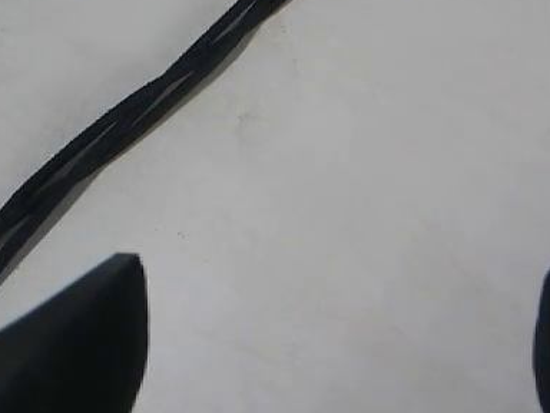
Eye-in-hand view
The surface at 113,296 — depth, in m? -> 0.106
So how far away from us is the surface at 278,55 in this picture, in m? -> 0.388
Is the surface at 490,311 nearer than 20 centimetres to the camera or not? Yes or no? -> No
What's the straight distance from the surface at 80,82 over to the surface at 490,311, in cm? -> 23.6
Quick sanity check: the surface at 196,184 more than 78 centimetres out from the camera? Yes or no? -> No
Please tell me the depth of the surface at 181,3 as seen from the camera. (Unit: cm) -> 39.6
